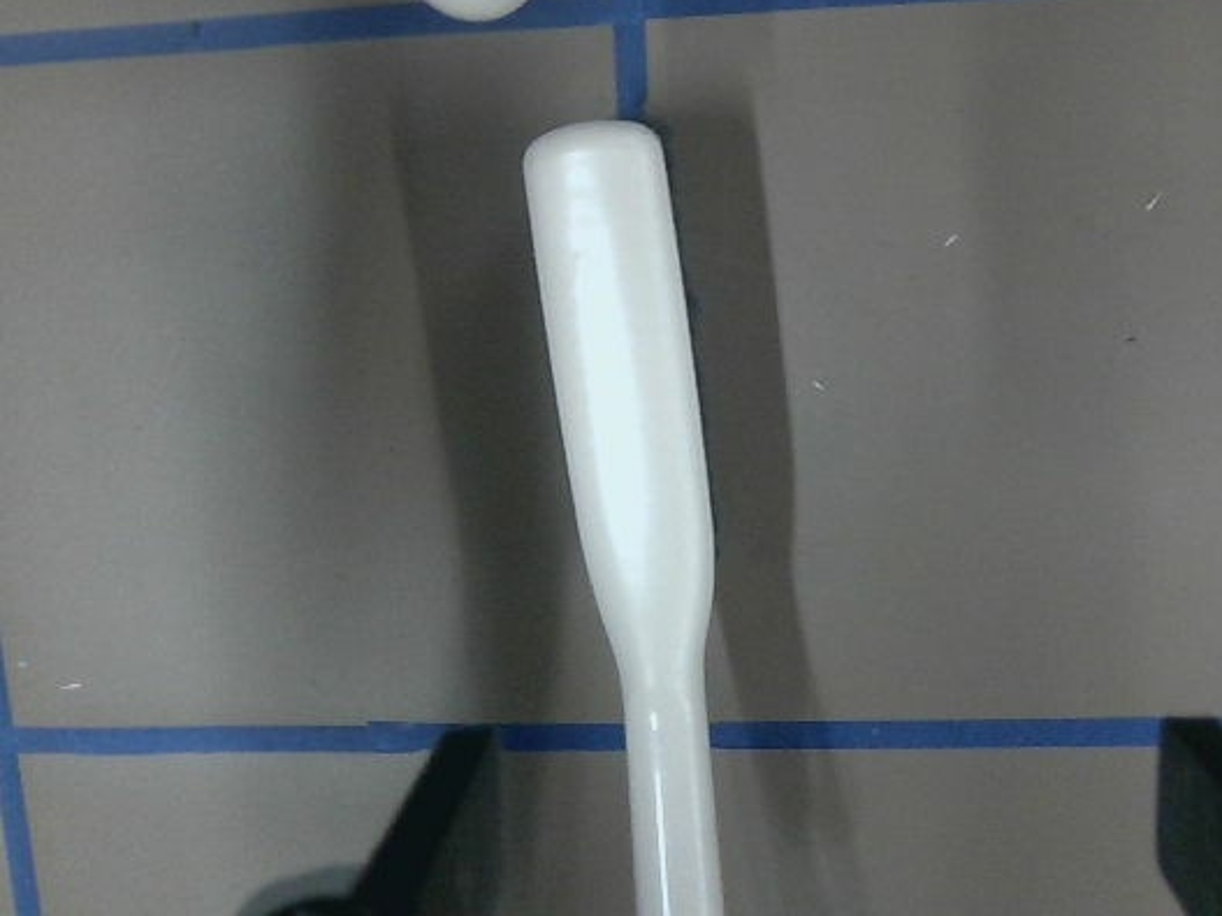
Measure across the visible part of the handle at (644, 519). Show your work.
Real size ≈ 3.5 cm
Endpoints: (581, 529), (707, 511)
Size in pixels = √((707 − 581)² + (529 − 511)²) = 127 px
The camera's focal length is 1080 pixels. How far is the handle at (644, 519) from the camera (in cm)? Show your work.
Depth = focal length × real size ÷ size in pixels = 1080 × 3.5 ÷ 127 = 29.8 cm
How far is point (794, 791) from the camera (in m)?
0.364
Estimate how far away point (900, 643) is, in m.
0.353
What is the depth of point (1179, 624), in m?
0.346
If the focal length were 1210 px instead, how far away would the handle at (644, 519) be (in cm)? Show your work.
Depth = focal length × real size ÷ size in pixels = 1210 × 3.5 ÷ 127 = 33.3 cm
